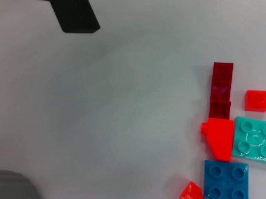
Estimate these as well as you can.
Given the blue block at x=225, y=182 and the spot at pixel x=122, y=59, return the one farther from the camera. the spot at pixel x=122, y=59
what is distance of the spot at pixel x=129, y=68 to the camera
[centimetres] 24.1 centimetres
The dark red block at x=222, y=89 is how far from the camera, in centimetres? 20.8 centimetres
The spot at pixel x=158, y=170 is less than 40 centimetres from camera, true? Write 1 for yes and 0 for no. 1
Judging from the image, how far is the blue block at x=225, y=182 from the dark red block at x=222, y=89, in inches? 2.9 inches
